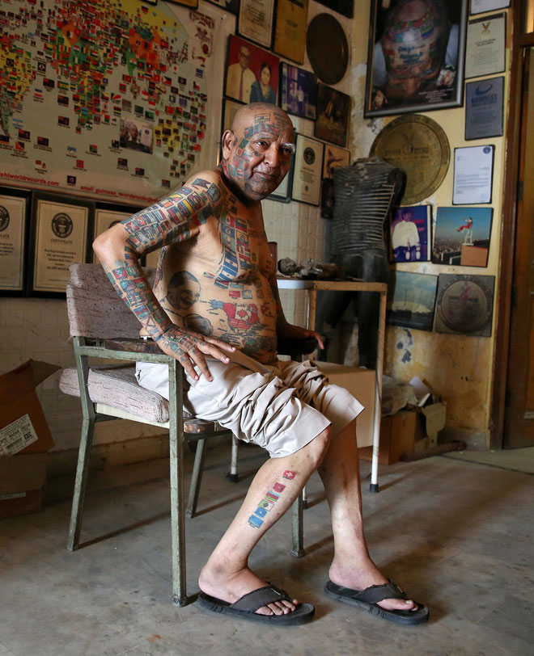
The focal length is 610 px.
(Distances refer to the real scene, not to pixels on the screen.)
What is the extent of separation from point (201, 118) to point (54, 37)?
0.86 meters

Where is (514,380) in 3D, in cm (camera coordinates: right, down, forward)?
(153, 32, 382)

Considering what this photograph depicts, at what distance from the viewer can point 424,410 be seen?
137 inches

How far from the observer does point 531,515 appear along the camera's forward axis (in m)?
2.56

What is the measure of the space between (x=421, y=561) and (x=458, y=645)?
52cm

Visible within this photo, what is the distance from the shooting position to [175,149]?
3.09 m

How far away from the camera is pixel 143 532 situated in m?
2.17

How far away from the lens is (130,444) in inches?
119

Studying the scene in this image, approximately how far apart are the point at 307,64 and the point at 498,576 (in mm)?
3188

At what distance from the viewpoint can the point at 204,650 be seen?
1456 mm

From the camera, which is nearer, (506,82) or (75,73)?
(75,73)

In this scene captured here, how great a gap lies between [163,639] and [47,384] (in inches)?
58.5

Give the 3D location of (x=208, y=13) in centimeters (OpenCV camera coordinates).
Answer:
(-31, -165, 322)

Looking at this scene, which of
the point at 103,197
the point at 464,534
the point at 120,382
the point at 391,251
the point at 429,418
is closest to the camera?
the point at 120,382

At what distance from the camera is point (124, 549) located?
2020mm

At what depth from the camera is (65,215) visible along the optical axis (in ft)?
8.80

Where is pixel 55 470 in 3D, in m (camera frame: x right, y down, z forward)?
(-0.93, 0.63, 2.70)

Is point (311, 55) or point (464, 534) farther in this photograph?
point (311, 55)

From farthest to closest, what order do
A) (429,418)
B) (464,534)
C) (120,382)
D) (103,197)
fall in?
1. (429,418)
2. (103,197)
3. (464,534)
4. (120,382)

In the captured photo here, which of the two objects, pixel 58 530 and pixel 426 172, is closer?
pixel 58 530

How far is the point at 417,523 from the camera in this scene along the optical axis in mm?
2430

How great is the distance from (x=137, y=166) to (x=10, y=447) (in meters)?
1.46

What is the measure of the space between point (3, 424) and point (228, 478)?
1.11 m
